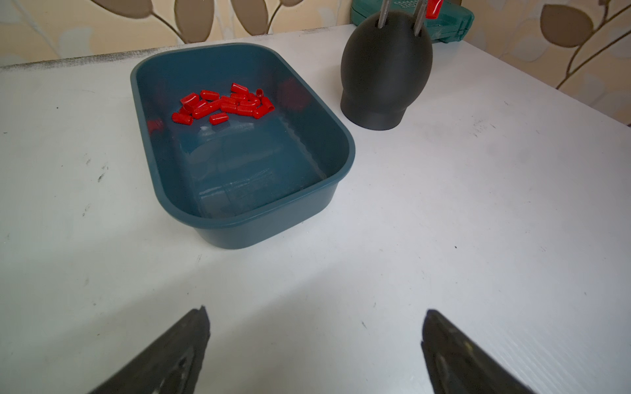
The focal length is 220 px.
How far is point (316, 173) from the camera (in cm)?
26.0
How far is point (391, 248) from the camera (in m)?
0.218
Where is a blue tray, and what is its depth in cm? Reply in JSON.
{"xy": [246, 175], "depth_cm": 24.9}
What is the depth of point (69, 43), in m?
0.351
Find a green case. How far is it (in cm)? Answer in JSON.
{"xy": [448, 29], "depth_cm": 51.2}
